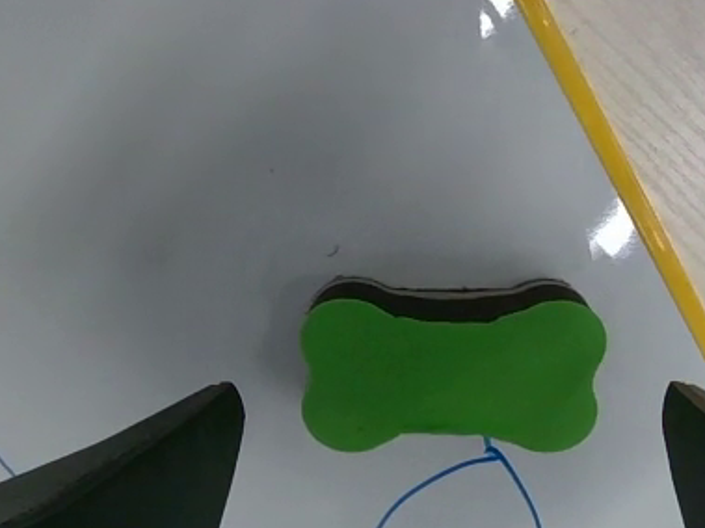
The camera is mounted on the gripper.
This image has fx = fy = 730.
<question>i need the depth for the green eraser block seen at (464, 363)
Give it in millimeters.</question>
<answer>177</answer>
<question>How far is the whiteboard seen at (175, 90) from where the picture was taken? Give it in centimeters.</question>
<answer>16.6</answer>
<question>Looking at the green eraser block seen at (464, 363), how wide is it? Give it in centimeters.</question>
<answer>3.6</answer>
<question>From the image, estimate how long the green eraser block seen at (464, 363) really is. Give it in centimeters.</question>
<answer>7.0</answer>
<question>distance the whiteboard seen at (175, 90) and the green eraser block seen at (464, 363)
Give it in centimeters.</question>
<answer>9.2</answer>
